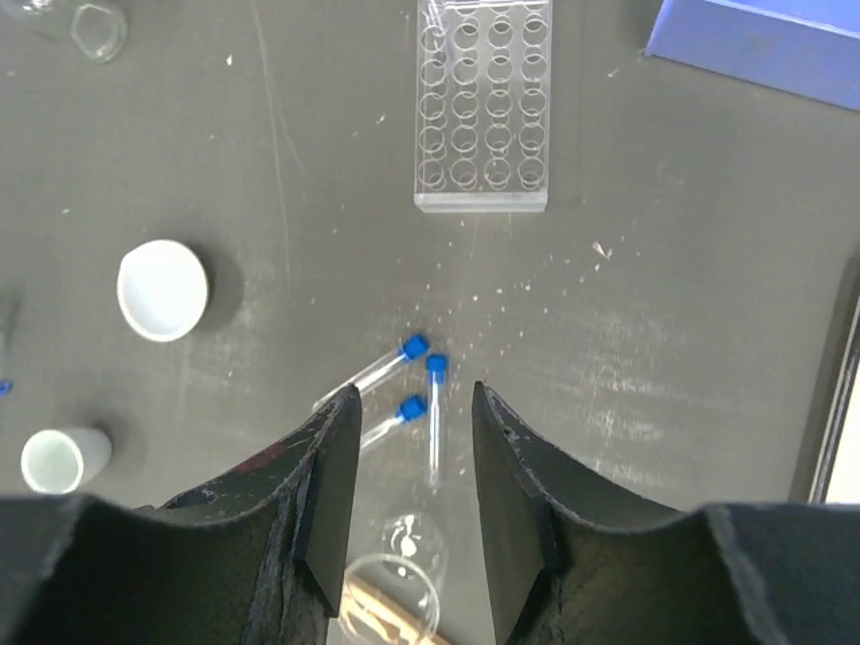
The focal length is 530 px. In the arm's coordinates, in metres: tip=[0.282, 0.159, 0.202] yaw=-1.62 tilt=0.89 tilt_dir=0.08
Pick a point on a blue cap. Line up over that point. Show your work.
Blue cap: pixel (417, 346)
Spot straight below the gripper: (467, 360)
Offset right in the image ≈ -0.032 m
Offset up in the image ≈ 0.009 m
Image right, in the arm's axes = (cos(yaw), sin(yaw)) = (cos(-1.62), sin(-1.62)) = (-0.049, -0.999)
Image up, in the arm's axes = (-sin(yaw), cos(yaw)) = (0.999, -0.049)
Move = offset right · image right + offset up · image up = -0.032 · (-0.049, -0.999) + 0.009 · (0.999, -0.049) = (0.011, 0.032) m
Goal = tip + move = (0.282, 0.159) + (0.011, 0.032) = (0.293, 0.191) m
Length of the move = √(0.011² + 0.032²) = 0.034 m
Lined up to begin with (within 0.02 m)? 0.034 ≥ 0.02, so no
